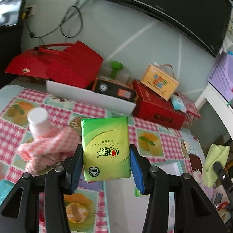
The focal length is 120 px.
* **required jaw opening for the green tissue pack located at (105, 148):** 4 cm
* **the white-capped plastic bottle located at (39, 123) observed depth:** 22 cm
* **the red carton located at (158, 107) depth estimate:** 54 cm
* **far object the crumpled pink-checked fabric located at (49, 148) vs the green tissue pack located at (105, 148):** the crumpled pink-checked fabric
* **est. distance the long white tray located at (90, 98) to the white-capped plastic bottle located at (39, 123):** 28 cm
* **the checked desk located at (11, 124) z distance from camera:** 28 cm
